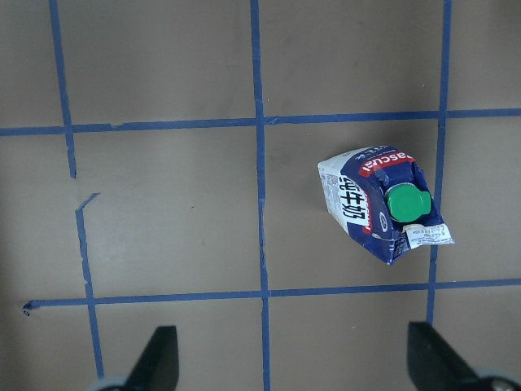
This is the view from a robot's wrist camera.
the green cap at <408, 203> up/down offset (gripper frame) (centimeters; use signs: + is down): -3.4
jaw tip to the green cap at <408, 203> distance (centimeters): 19.5
